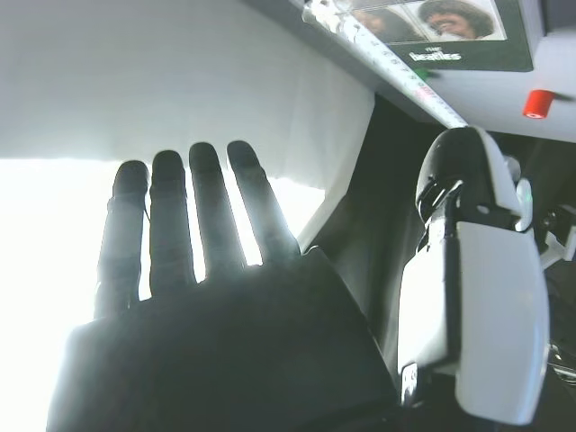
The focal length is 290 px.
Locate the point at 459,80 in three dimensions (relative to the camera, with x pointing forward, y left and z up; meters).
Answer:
(0.440, -0.268, 0.239)

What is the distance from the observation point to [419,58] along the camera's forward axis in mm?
283

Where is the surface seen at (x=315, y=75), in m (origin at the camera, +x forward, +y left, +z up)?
(0.499, -0.045, 0.275)

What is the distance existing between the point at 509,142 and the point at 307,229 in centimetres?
56.7

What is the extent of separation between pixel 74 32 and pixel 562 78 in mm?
556

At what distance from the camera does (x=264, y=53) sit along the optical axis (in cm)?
41.7

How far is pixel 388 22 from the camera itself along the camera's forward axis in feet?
0.778

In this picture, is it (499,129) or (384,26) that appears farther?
(499,129)

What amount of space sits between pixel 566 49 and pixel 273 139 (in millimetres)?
380

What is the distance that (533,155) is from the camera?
714 millimetres

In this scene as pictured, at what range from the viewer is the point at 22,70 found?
26.1 centimetres

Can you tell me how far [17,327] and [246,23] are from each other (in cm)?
50.4

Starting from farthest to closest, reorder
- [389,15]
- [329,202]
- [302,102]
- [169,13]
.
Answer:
[329,202], [302,102], [169,13], [389,15]

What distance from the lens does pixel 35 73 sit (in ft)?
0.877

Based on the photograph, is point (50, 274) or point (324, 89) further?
point (324, 89)

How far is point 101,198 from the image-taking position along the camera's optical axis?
0.351 meters

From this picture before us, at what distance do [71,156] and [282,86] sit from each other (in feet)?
1.030

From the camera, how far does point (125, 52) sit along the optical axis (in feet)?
1.006

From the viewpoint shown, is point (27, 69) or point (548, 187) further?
point (548, 187)

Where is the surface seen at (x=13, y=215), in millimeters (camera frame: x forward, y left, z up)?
(306, 311, 18)

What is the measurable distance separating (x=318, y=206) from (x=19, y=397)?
608 mm

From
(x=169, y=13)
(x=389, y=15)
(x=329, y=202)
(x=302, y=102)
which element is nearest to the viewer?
(x=389, y=15)

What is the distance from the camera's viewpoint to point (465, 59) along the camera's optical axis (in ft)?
0.830
